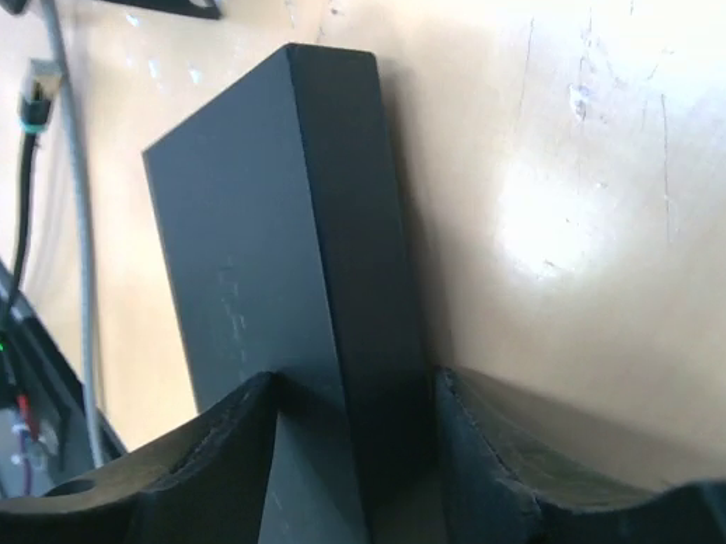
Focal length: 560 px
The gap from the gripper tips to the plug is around 235 mm.
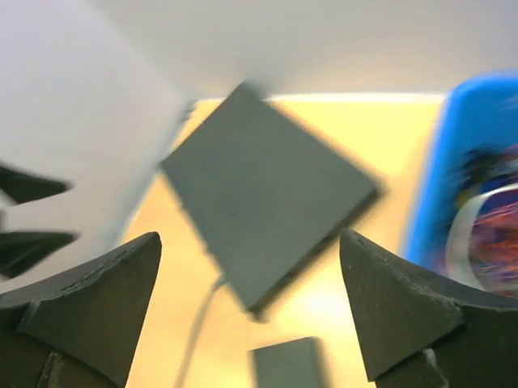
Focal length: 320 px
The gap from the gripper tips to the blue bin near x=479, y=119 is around 400 mm.
